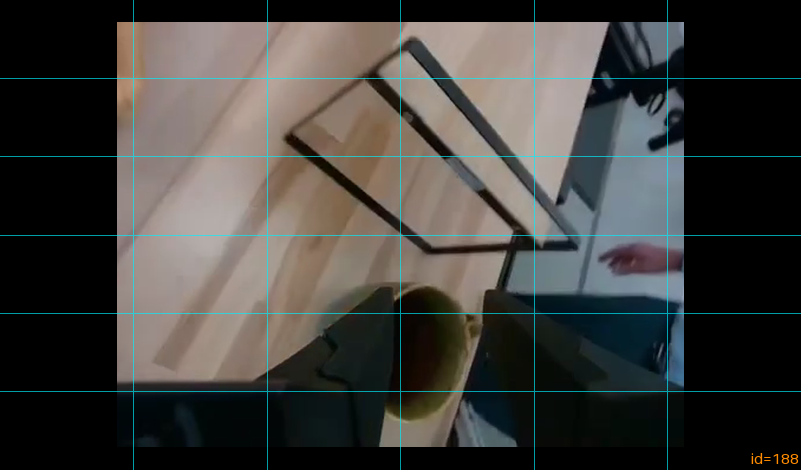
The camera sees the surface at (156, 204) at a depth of 0.264 meters.
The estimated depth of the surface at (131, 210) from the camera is 0.256 meters.
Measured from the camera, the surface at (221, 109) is 0.286 meters away.
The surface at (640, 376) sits 0.060 meters from the camera.
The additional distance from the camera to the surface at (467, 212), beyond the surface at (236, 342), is 0.142 meters.
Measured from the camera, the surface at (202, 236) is 0.281 meters away.
